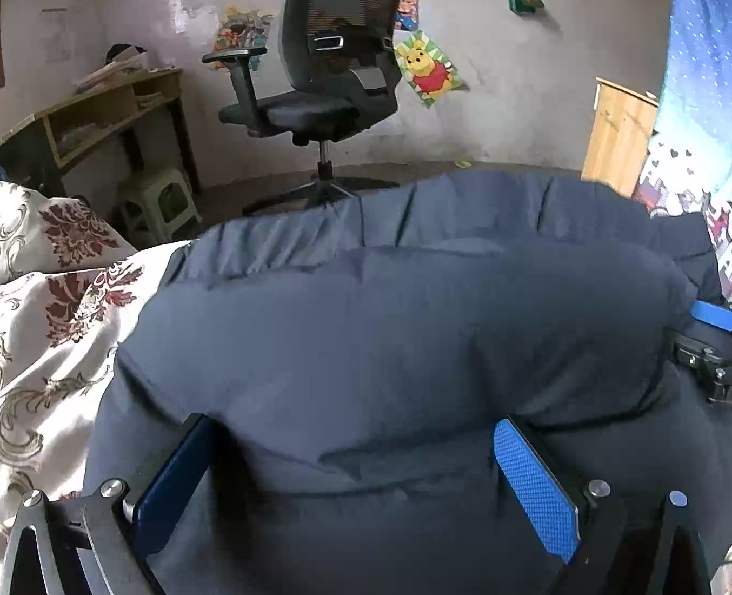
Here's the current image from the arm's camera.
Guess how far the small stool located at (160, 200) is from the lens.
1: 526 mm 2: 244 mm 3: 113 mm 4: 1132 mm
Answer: 4
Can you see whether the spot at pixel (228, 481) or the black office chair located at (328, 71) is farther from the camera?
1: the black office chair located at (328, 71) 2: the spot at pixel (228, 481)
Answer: 1
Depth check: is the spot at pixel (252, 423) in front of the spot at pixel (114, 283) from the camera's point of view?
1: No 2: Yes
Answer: 2
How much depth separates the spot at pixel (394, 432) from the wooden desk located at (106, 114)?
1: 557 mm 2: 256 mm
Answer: 1
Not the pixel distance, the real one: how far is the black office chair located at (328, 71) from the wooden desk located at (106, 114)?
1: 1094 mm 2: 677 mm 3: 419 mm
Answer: 2
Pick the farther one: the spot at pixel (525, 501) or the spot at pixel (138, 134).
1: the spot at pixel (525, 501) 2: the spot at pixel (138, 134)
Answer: 2
